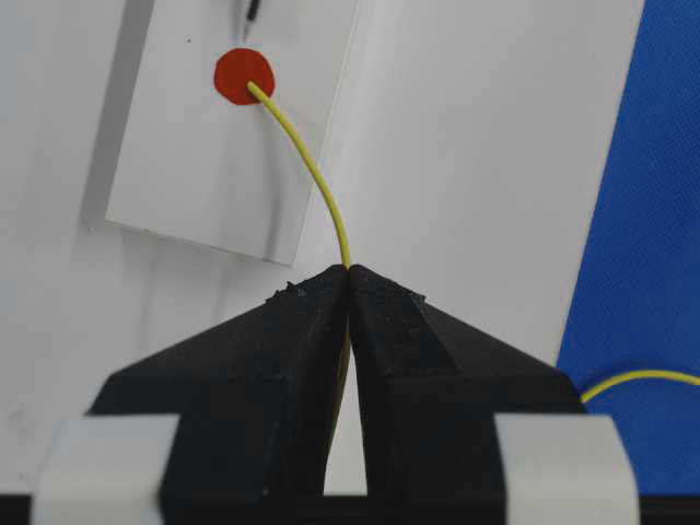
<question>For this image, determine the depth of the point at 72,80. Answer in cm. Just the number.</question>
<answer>21.2</answer>
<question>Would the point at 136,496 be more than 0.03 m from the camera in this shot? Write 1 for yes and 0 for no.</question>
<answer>1</answer>
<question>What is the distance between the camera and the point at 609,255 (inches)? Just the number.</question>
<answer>9.1</answer>
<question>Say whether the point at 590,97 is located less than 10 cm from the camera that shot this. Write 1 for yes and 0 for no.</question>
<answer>0</answer>
